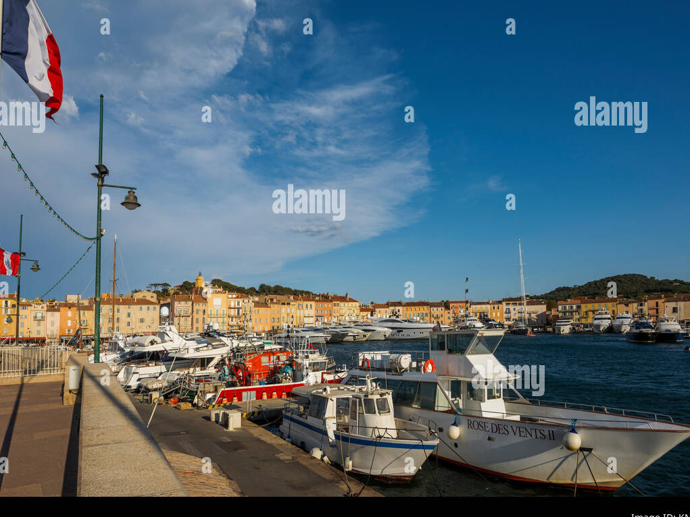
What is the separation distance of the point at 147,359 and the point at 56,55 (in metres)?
35.0

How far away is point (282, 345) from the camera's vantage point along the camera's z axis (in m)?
59.4

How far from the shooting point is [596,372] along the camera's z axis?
47628mm

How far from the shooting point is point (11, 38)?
5.07 meters

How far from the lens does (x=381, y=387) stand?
22998mm

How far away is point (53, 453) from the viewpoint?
7.67 metres

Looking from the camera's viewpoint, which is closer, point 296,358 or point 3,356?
point 3,356

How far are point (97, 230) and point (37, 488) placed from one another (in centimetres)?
693

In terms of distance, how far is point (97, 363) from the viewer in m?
12.9

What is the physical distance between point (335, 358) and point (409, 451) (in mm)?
56234

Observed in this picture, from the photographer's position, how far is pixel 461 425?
693 inches

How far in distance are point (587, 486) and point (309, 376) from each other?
16.0m

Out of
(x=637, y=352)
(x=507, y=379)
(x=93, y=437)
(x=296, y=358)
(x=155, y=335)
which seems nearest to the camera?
(x=93, y=437)

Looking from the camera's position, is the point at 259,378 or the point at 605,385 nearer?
the point at 259,378

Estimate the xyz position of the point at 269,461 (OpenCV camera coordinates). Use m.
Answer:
(-2.08, 5.44, 12.27)

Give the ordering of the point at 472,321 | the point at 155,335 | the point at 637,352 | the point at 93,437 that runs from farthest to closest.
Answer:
the point at 637,352, the point at 155,335, the point at 472,321, the point at 93,437

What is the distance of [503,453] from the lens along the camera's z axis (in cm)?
1641

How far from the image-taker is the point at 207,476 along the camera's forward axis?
8966 millimetres

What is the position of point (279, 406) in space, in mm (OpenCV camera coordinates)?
(-3504, 7729, 23767)

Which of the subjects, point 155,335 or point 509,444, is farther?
point 155,335

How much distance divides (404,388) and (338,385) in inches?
134

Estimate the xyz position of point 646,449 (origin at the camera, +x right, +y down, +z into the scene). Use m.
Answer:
(8.79, 5.59, 14.37)

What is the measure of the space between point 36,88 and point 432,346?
59.4 ft
